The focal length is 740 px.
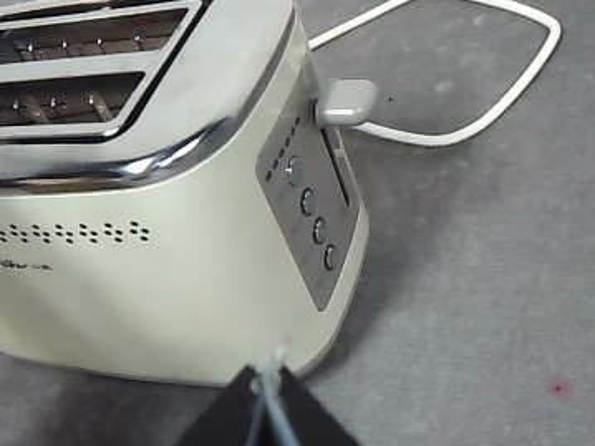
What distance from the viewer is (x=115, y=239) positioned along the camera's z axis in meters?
0.326

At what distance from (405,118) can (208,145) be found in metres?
0.286

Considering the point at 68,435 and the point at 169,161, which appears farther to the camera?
the point at 68,435

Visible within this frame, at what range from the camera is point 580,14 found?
1.899 ft

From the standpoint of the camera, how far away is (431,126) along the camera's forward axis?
54.1 centimetres

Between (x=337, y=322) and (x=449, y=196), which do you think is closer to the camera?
(x=337, y=322)

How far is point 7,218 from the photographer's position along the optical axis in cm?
33.6

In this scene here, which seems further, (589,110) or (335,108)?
(589,110)

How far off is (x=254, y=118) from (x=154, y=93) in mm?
46

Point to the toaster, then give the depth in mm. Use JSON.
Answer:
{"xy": [91, 194], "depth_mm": 306}

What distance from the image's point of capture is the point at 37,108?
38.6 cm

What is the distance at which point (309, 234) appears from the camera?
37.1cm

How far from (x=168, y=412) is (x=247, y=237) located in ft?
0.518

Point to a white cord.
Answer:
(527, 80)

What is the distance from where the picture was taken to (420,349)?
1.356 feet

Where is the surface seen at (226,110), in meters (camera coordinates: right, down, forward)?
(-0.030, -0.047, 0.309)

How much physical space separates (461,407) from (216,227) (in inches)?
6.42

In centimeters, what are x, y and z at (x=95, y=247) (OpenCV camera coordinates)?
(-9.1, 1.1, 33.5)

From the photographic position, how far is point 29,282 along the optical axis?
14.98 inches
